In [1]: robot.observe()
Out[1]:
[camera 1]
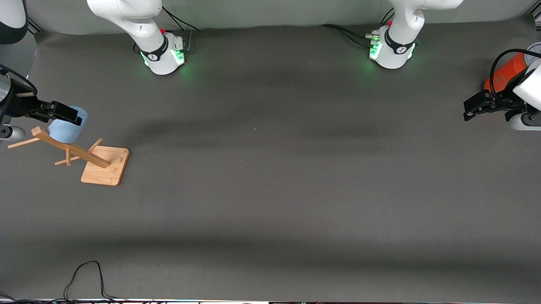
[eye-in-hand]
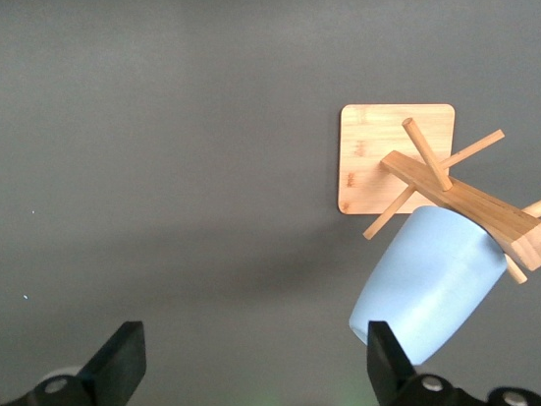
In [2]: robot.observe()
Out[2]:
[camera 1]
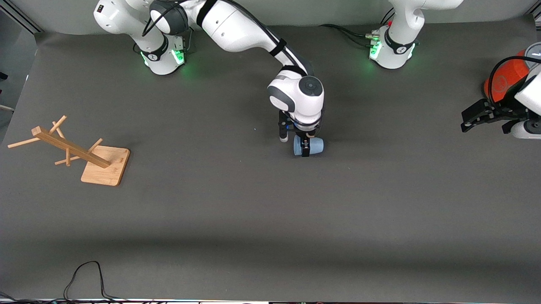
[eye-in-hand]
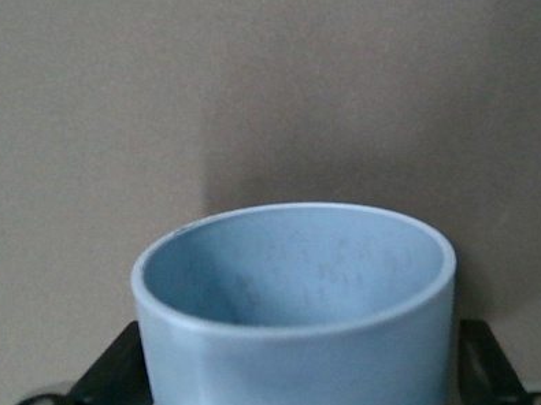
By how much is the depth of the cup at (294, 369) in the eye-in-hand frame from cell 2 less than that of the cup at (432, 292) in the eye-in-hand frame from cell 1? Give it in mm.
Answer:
142
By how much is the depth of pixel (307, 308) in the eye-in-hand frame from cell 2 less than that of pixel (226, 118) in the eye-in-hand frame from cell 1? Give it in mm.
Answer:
384
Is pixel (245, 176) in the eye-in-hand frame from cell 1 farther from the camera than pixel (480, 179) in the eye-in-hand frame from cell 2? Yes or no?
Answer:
yes
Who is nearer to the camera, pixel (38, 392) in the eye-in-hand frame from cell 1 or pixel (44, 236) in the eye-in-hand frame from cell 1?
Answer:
pixel (38, 392) in the eye-in-hand frame from cell 1
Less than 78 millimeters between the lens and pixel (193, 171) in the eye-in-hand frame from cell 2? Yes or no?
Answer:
no
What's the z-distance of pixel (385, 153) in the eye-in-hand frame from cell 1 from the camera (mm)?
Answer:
553
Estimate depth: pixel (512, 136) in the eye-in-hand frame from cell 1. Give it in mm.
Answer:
551
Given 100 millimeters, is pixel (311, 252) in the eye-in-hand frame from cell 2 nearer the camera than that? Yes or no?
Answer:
no
